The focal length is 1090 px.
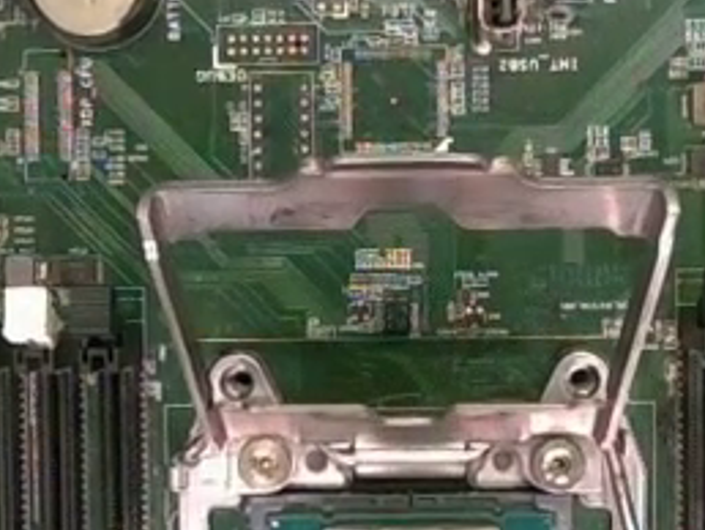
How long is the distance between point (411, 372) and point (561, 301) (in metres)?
0.027

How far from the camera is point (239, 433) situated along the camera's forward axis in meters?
0.173

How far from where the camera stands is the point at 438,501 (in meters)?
0.172

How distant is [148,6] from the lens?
174 millimetres

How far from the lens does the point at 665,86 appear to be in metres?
0.174

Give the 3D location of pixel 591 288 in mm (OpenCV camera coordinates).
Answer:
(39, 4, 175)

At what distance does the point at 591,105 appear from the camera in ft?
0.574

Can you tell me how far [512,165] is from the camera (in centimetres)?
17.4

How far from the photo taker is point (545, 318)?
17.5cm

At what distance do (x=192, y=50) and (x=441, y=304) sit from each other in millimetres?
58

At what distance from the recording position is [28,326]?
16.2 cm

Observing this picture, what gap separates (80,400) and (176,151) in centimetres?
4.3

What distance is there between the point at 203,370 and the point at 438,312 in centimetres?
3.9

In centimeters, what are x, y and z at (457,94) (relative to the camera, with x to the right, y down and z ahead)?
(1.7, -2.8, 17.6)

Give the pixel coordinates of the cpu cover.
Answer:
(411,189)
